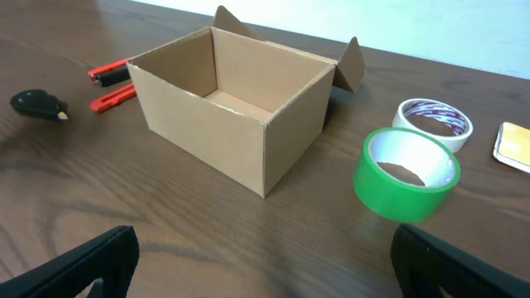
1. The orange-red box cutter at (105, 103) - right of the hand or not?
No
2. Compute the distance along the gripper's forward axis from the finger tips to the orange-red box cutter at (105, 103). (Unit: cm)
31 cm
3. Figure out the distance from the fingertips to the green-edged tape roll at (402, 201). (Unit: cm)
20 cm
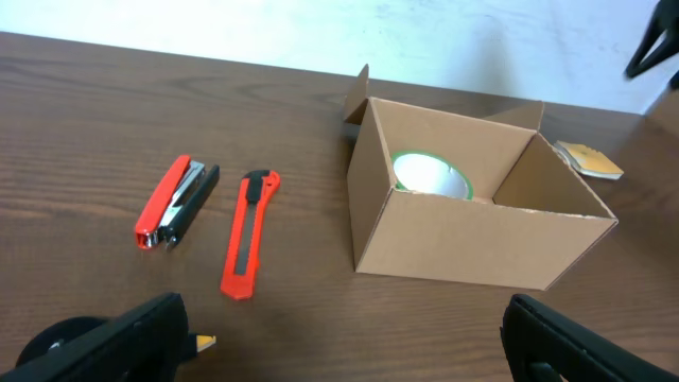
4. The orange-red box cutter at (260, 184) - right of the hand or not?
No
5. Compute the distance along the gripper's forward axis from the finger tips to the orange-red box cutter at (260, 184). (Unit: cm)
24 cm
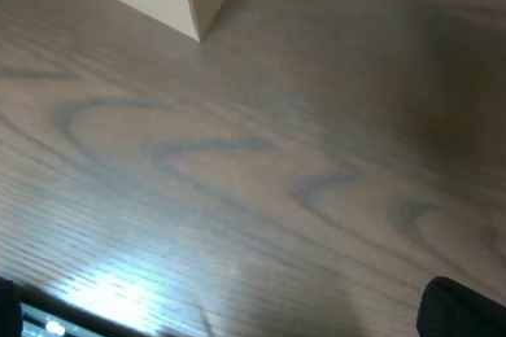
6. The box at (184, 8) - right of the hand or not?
No
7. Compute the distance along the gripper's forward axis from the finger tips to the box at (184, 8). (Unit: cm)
29 cm
